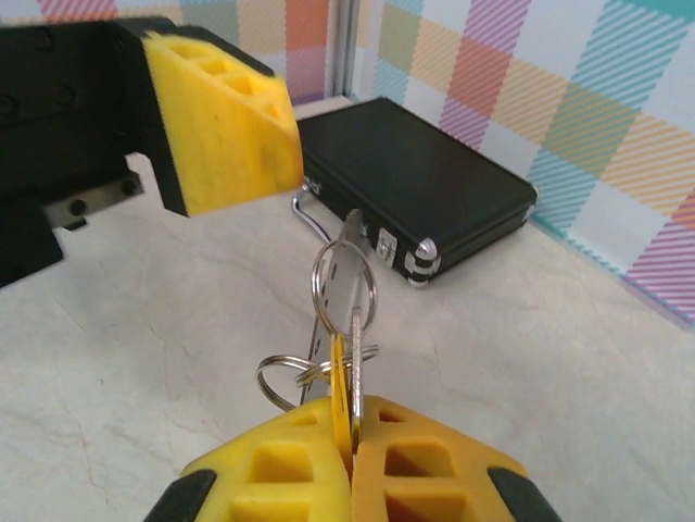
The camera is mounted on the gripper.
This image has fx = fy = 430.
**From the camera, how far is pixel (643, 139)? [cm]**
46.7 centimeters

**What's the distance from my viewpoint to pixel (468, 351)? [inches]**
16.5 inches

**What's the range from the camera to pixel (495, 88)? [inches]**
23.3 inches

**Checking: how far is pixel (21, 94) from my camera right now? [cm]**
12.2 centimeters

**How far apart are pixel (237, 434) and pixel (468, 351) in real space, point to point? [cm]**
22.8 centimeters

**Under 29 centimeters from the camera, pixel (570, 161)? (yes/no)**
No

